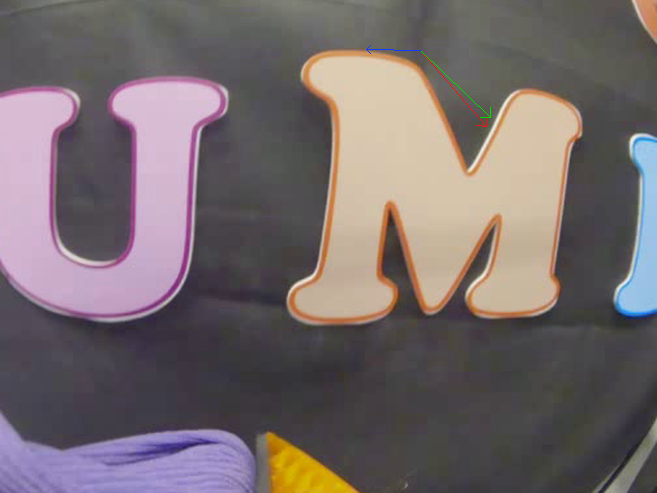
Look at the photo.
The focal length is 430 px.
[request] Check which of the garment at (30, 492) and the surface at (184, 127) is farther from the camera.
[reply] It would be the surface at (184, 127).
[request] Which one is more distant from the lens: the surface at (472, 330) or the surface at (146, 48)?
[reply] The surface at (472, 330) is deeper.
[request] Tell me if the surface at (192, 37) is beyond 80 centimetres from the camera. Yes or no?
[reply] No.
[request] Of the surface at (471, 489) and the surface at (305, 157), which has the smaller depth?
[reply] Going with the surface at (305, 157).
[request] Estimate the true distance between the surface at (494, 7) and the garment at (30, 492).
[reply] It comes to 63.6 centimetres.
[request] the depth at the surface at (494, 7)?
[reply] The surface at (494, 7) sits about 43.0 centimetres away.
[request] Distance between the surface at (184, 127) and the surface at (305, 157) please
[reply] Close to 12.7 centimetres.
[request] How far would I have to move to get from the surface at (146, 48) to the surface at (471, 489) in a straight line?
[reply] Estimated: 75.1 centimetres.
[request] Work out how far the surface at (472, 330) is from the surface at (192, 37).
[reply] roughly 47.9 centimetres
